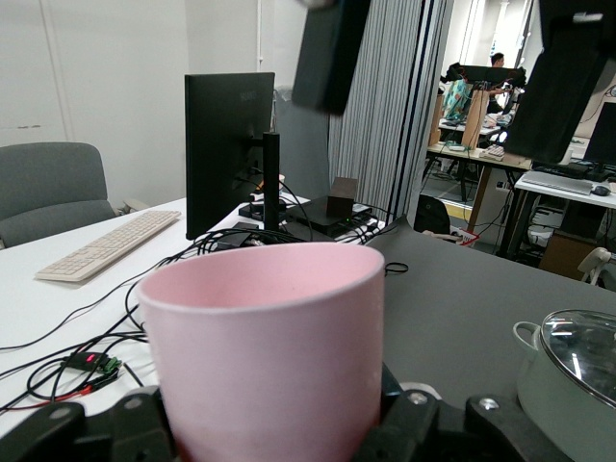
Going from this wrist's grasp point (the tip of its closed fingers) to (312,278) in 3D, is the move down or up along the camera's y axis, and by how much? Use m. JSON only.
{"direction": "up", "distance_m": 0.046}

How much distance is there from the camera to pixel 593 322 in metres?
0.590

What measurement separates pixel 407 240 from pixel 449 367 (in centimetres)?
55.2

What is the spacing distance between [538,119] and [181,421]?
0.711ft

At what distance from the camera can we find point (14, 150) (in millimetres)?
1416

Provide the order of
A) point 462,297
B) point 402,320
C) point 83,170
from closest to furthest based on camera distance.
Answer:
point 402,320 → point 462,297 → point 83,170

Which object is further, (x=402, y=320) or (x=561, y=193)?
(x=561, y=193)

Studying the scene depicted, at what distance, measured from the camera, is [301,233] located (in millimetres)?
1099

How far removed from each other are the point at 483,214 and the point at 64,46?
2865 millimetres

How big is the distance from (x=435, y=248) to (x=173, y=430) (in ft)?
3.698

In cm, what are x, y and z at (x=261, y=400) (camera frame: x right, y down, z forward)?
(-1.1, 3.8, 8.5)

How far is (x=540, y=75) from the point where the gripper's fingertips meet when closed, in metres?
0.200

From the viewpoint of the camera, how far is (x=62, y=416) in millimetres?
106

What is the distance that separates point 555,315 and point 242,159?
0.733m

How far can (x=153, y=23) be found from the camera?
221.5 centimetres

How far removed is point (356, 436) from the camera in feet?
0.327

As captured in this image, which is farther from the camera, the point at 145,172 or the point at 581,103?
the point at 145,172

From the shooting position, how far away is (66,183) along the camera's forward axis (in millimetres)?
1567

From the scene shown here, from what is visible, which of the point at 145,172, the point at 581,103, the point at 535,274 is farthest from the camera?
the point at 145,172

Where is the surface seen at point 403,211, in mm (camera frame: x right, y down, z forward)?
(322, -82, 1297)

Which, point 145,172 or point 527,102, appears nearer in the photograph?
point 527,102

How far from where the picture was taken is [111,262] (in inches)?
37.23

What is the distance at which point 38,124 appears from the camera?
1895 millimetres

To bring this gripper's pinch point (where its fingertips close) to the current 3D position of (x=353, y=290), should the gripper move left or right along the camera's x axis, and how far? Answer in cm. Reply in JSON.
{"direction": "right", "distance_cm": 2.0}

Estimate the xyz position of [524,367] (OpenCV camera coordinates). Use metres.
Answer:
(0.345, 0.214, 0.598)

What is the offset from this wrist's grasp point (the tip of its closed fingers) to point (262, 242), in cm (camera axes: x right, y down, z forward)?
(-11.7, -4.4, 81.1)

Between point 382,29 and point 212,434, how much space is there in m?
2.500
